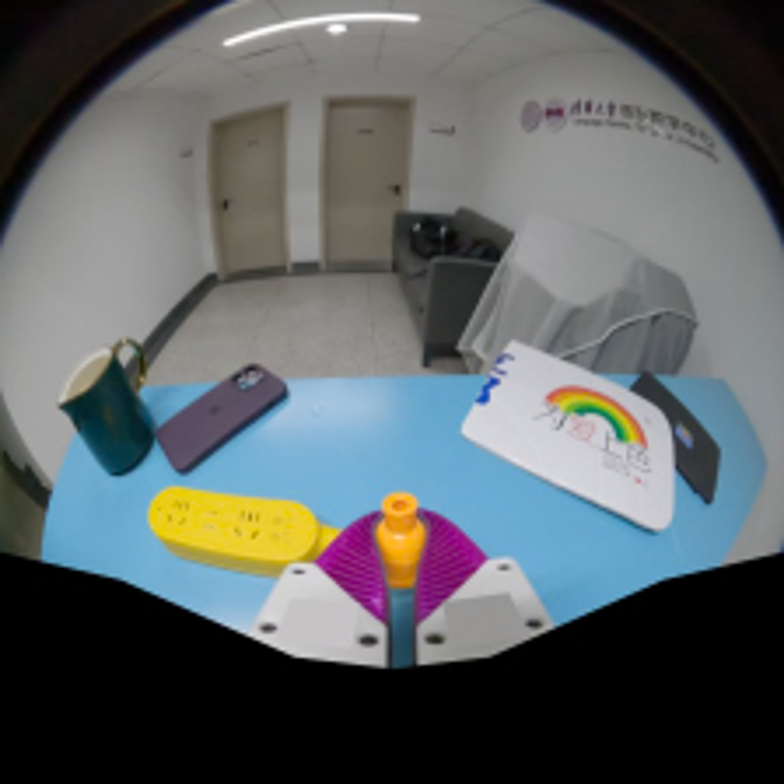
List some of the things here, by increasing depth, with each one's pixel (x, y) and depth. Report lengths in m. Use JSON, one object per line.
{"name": "yellow power strip", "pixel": [232, 533], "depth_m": 0.183}
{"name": "purple smartphone", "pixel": [201, 428], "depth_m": 0.280}
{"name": "white rainbow board", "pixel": [575, 428], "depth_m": 0.312}
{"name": "gray sofa", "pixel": [446, 292], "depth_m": 1.548}
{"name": "beige door", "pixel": [250, 148], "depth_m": 2.165}
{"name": "black bag", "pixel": [432, 239], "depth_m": 2.262}
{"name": "beige door", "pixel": [365, 141], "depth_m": 2.348}

